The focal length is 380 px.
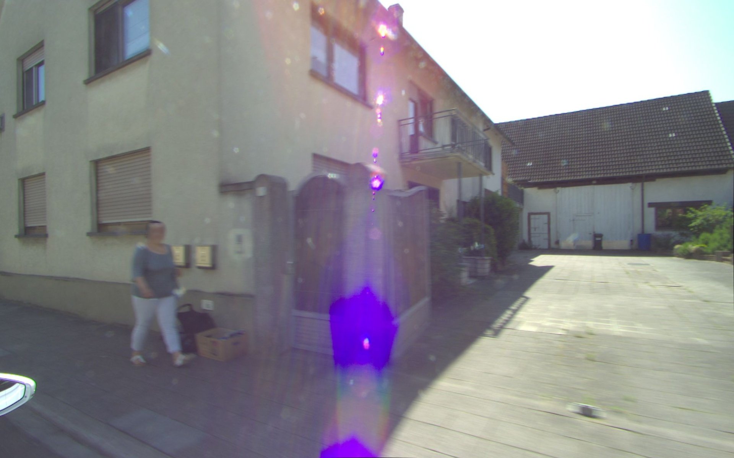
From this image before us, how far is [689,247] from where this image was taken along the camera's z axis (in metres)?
16.1

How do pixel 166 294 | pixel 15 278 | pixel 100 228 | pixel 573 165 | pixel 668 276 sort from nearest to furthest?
1. pixel 166 294
2. pixel 100 228
3. pixel 15 278
4. pixel 668 276
5. pixel 573 165

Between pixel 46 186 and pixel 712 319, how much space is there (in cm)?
1269

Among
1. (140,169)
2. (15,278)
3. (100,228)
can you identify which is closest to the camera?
(140,169)

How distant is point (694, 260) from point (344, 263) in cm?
1810

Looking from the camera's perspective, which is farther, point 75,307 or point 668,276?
point 668,276

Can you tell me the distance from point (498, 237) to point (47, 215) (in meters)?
12.3

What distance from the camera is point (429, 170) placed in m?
10.1

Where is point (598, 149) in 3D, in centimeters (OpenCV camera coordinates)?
(1423, -514, 2315)

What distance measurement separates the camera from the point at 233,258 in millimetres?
4831

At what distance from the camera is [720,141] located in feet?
65.8

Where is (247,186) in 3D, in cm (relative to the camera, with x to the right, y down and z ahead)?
(-146, -58, 460)

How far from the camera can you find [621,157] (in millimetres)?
22002

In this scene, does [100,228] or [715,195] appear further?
[715,195]

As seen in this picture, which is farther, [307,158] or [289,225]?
[307,158]

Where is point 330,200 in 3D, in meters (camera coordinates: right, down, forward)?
(-0.42, -0.39, 4.27)

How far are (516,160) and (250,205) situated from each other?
24.1 m

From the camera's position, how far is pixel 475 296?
8.19m

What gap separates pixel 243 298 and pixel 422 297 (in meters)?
2.40

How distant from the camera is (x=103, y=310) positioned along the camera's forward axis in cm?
649

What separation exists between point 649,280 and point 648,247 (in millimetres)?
12021

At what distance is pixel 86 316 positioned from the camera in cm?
678

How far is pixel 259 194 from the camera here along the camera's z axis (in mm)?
4437
